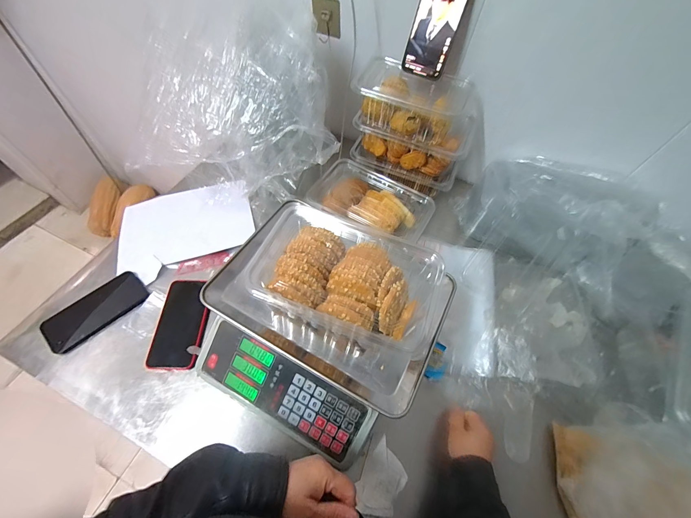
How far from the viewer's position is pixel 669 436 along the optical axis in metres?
0.393

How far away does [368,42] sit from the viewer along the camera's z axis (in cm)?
63.4

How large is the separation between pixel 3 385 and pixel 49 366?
3.887 feet

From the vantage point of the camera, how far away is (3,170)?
5.215ft

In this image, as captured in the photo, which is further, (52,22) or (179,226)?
(52,22)

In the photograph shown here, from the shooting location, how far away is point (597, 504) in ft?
1.244

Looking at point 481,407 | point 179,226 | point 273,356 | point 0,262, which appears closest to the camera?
point 273,356

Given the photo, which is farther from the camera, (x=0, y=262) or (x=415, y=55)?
(x=0, y=262)

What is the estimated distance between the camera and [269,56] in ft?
1.477

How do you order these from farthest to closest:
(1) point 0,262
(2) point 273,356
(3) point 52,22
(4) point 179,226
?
1. (1) point 0,262
2. (3) point 52,22
3. (4) point 179,226
4. (2) point 273,356

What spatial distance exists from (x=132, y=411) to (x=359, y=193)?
0.573 meters

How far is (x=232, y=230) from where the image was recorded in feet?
2.247

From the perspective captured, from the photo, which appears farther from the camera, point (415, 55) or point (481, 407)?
point (415, 55)

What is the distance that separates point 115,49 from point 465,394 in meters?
1.968

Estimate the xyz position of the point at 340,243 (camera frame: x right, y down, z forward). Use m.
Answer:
(-0.007, -0.022, 0.438)

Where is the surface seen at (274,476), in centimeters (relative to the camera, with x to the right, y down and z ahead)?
(-7.0, 21.5, 29.8)

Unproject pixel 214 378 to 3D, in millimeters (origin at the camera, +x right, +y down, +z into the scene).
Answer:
(-202, 183, 463)

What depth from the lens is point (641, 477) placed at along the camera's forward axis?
1.266 feet

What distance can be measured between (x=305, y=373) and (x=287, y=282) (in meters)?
0.139

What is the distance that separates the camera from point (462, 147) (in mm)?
614

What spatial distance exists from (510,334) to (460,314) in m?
0.093

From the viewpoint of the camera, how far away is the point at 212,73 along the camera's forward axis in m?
0.429

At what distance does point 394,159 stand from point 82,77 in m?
1.572
